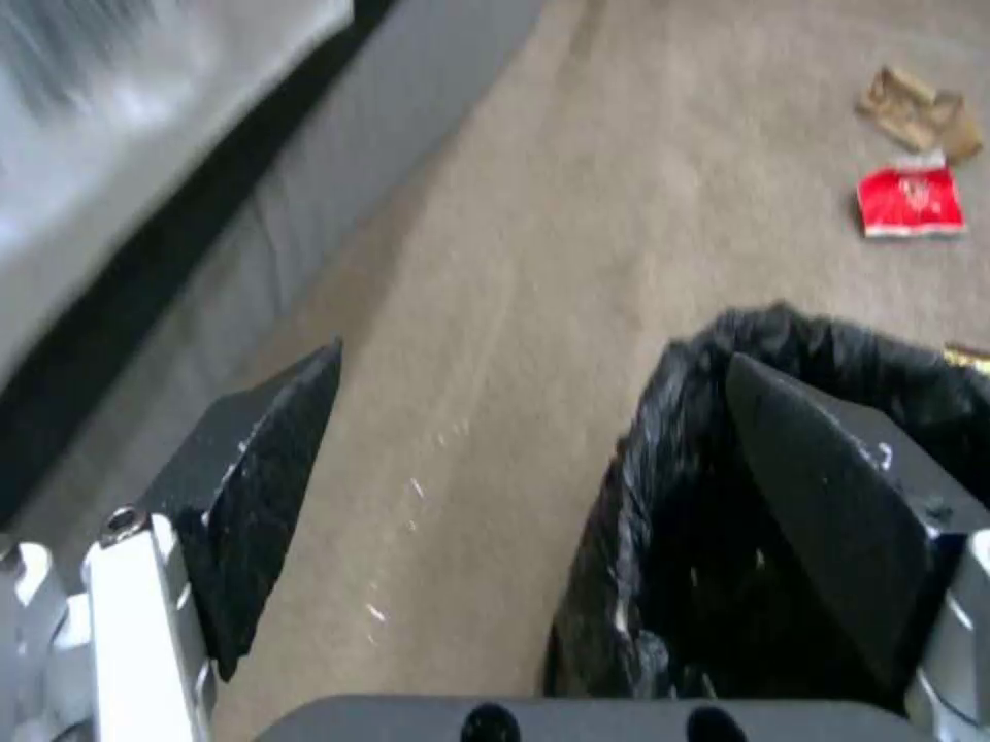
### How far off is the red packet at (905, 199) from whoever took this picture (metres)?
Approx. 0.739 m

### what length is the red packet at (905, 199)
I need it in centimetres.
Approx. 15.0 cm

